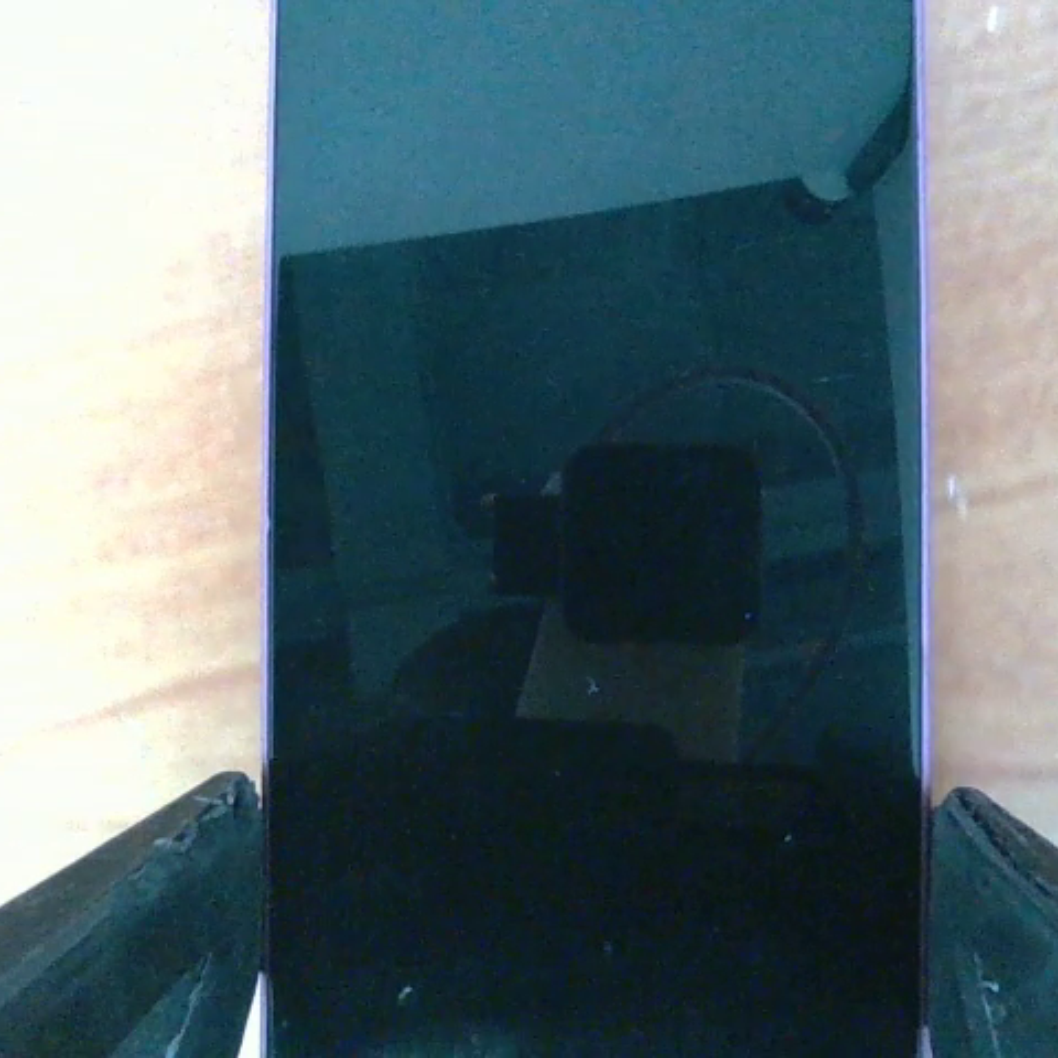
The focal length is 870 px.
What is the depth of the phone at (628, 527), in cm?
9.3
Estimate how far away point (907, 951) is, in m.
0.089
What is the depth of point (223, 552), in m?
0.110
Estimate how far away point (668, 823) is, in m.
0.090
